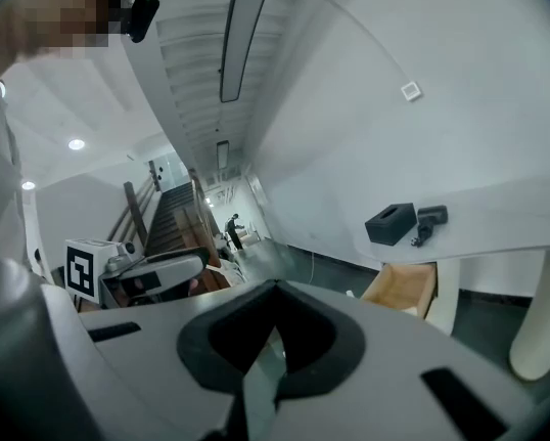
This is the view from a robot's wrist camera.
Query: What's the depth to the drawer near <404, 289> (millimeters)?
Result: approximately 537 millimeters
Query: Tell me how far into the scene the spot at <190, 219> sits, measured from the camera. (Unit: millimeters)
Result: approximately 988 millimeters
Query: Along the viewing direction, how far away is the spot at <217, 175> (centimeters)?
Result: approximately 436.9 centimeters
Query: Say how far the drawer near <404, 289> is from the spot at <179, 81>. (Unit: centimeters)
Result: approximately 236.4 centimeters
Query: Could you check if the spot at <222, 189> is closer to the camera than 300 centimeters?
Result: nope
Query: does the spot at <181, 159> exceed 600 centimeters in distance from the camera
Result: nope
